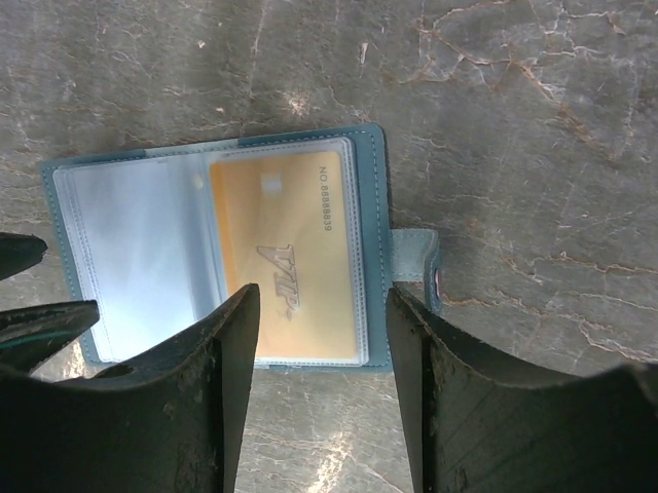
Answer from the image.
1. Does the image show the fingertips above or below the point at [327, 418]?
Above.
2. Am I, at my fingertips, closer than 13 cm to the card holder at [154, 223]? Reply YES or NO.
YES.
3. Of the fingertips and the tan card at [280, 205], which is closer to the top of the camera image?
The tan card at [280, 205].
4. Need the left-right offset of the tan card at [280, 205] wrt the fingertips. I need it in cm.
Left: 1.7 cm.
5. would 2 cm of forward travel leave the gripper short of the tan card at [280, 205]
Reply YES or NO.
YES.
